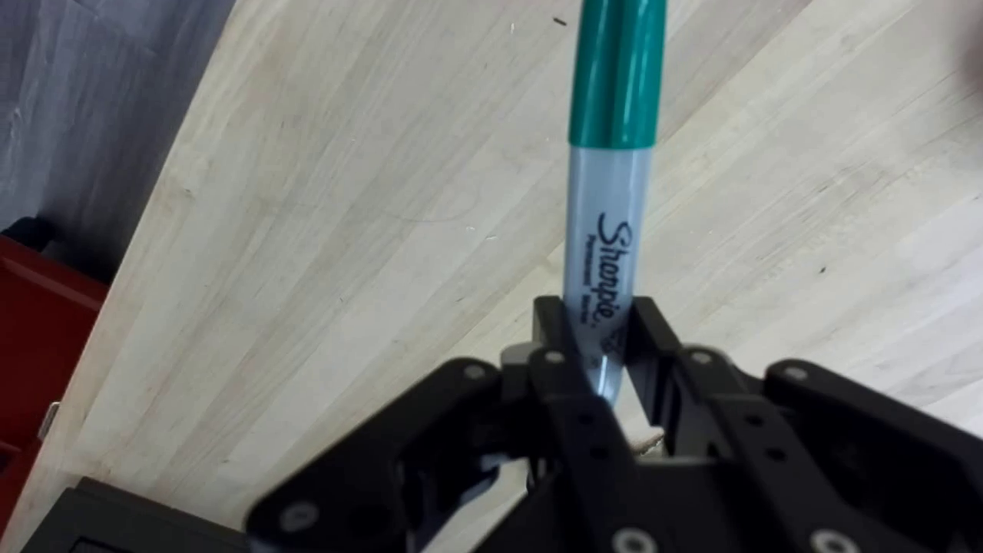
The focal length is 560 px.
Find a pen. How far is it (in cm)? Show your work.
Position in the image: (623, 24)
Endpoints: (568, 195), (644, 202)
Apparent size = sqrt((644 - 568)^2 + (202 - 195)^2) = 76 px
True size ≈ 1.9 cm
Depth = focal length * true size / apparent size = 560 * 1.9 / 76 = 14.0 cm
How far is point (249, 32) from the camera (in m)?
0.311
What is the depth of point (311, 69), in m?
0.320
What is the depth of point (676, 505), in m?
0.087
